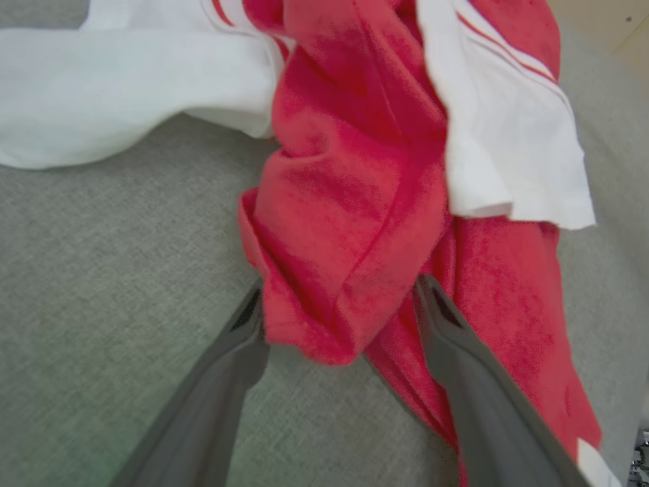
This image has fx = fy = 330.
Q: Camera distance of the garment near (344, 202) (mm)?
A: approx. 90 mm
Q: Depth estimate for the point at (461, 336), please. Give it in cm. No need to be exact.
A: approx. 8 cm
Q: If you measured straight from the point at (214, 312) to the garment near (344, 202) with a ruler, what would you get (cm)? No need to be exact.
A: approx. 5 cm
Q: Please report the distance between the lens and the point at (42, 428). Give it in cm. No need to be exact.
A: approx. 8 cm
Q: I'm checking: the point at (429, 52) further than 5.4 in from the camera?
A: nope
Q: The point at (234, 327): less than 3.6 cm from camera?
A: nope
